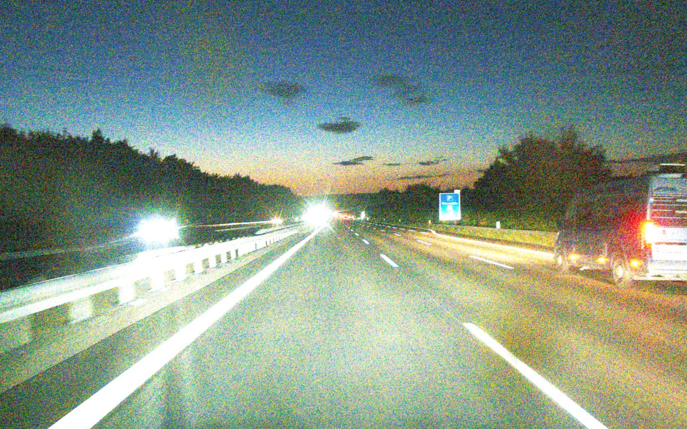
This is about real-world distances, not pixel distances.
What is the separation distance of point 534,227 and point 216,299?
138ft

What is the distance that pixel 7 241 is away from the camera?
4522 cm

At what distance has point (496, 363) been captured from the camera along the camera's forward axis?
6870mm

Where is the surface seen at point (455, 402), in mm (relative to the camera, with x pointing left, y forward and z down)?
(-948, 5472, 1516)

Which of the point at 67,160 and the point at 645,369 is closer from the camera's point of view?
the point at 645,369

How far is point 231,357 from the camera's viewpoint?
23.4 feet

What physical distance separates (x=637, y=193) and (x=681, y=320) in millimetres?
5305

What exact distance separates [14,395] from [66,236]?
52.3 m

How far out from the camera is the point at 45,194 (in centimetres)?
6191

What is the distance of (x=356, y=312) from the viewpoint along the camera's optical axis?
1056 cm

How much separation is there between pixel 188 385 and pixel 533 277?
13.1 meters

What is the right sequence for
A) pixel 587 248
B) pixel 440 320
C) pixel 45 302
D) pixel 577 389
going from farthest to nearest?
pixel 587 248, pixel 440 320, pixel 45 302, pixel 577 389

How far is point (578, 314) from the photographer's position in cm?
1053

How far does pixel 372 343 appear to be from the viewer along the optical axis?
8.03m

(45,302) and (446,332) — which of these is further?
(446,332)

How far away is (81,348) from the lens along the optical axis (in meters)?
7.62

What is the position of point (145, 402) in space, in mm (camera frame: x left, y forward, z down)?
(1674, 5506, 1519)

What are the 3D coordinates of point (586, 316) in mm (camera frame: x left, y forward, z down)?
(-3872, 10325, 1558)

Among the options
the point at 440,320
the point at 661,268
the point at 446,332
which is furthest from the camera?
the point at 661,268

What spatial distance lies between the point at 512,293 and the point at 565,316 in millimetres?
3118

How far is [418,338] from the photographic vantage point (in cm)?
836

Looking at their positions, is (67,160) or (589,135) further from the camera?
(67,160)

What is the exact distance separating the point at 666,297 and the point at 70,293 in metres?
10.9
